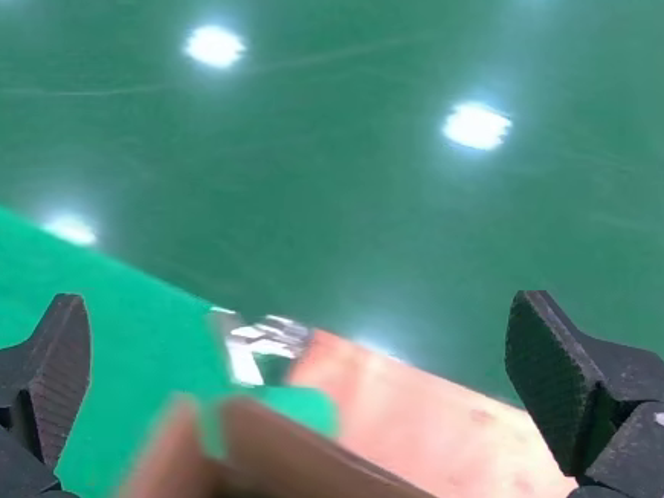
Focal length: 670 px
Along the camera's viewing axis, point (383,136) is 60.6 cm out.
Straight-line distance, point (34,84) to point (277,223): 27.4 cm.
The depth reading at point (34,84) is 60.4 cm.
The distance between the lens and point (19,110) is 58.9 cm.
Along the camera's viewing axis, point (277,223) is 55.5 cm out.
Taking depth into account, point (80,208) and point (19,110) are 12.8 cm apart.
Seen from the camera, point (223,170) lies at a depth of 57.5 cm.
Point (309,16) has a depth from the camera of 67.0 cm.
